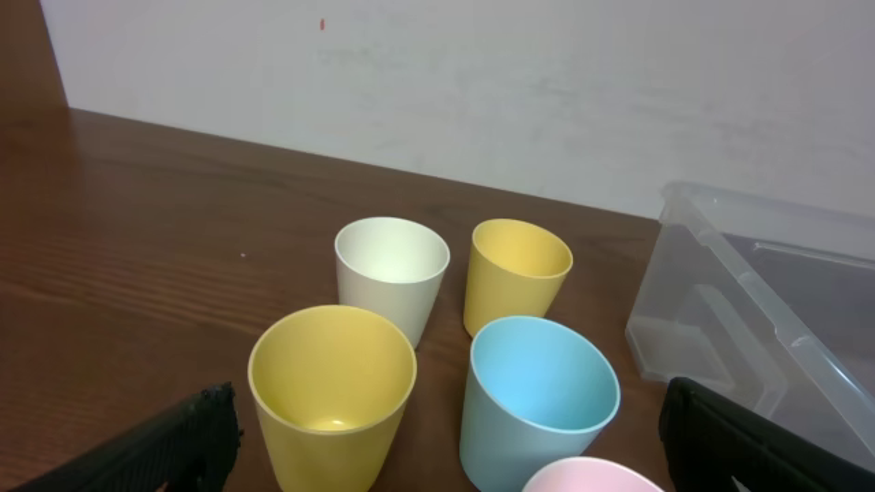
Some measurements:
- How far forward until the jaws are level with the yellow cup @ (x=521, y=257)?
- 24.8 cm.
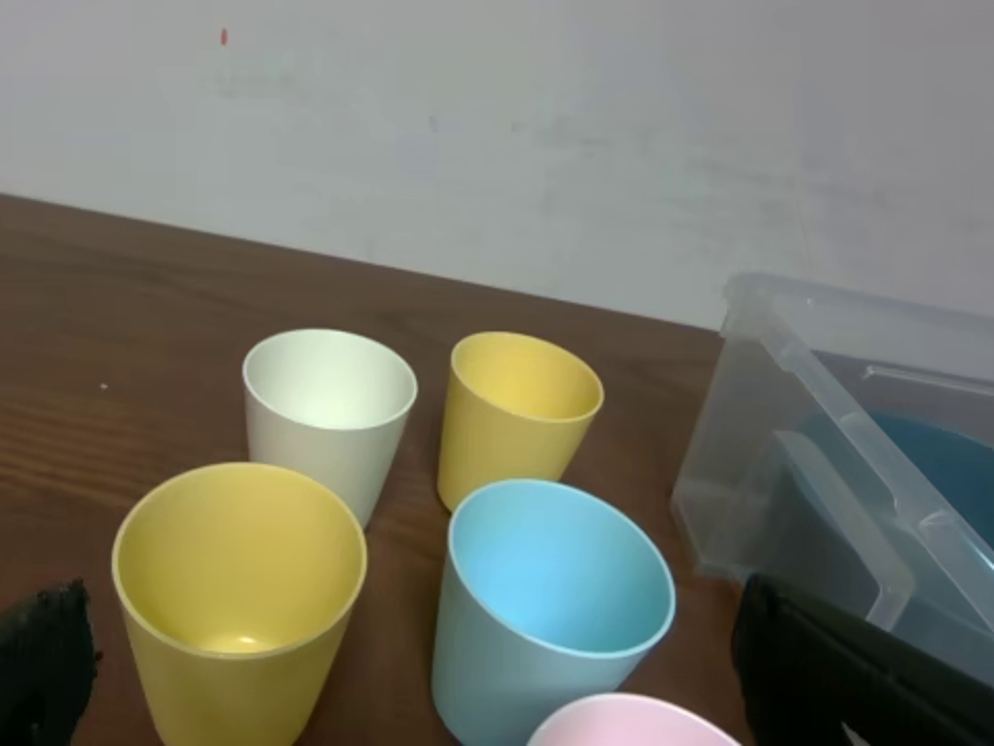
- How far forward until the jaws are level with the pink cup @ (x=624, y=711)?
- 6.6 cm.
